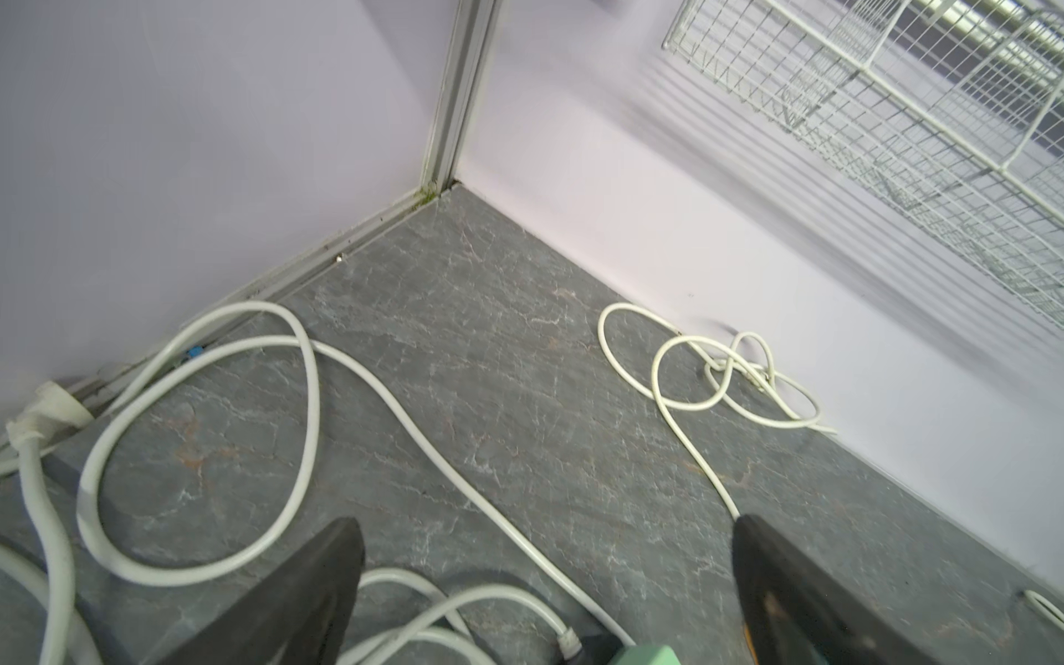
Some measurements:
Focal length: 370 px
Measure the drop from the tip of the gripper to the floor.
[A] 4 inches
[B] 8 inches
[B]
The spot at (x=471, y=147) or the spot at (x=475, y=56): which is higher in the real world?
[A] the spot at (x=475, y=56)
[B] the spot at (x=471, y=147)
[A]
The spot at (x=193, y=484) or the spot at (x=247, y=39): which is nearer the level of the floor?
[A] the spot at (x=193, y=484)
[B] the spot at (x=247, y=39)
[A]
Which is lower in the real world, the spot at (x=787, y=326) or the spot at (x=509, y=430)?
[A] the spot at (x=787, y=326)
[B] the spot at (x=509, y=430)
[B]
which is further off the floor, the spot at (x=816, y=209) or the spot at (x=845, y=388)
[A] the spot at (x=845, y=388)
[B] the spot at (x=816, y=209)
[B]
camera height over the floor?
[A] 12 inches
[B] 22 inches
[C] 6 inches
[A]
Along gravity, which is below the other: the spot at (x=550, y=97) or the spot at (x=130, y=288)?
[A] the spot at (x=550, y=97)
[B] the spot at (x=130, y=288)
[B]
